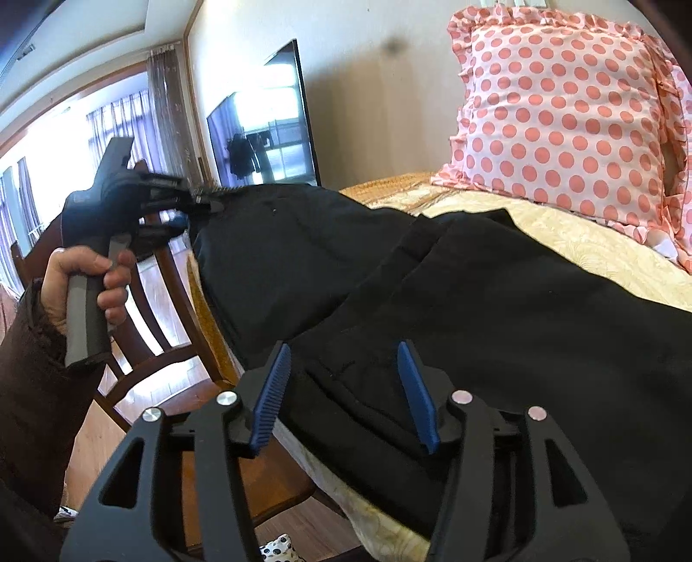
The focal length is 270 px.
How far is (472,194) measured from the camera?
432 millimetres

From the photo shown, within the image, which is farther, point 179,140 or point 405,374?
point 179,140

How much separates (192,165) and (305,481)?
3644 mm

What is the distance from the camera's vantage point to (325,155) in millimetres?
999

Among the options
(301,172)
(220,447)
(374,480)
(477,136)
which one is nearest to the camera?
(220,447)

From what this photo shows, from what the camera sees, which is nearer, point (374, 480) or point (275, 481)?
point (374, 480)

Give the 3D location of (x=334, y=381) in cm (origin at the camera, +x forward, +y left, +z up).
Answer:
(12.0, 0.6, -4.5)

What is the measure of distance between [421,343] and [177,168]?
3.81 meters

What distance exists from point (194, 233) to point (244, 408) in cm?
27.6

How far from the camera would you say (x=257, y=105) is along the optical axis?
2.883 feet

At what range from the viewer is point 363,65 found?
2.105 ft

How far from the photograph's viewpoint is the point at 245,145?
1.10 metres

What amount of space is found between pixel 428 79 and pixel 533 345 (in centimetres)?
72.5

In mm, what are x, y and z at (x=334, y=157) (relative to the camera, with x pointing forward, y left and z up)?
(966, 51, 509)

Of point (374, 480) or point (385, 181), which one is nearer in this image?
point (374, 480)

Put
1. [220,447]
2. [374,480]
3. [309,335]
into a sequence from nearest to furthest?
[220,447] < [374,480] < [309,335]

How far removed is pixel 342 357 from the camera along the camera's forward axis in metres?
0.13

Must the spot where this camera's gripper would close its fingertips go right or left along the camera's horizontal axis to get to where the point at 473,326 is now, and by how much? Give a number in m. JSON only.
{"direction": "right", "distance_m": 0.070}

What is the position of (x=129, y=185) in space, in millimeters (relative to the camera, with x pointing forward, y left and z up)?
(159, 187, 86)

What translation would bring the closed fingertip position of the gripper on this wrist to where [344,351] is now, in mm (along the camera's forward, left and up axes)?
(3, 2, 3)

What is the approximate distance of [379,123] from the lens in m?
0.73

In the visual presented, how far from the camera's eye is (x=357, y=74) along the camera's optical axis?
0.68 metres

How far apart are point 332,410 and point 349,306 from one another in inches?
2.57

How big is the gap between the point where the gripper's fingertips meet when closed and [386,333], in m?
0.03

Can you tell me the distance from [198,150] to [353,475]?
12.193ft

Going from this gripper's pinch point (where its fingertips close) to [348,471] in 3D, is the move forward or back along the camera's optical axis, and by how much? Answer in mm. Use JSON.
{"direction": "back", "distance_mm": 42}

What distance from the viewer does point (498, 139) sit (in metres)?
0.38
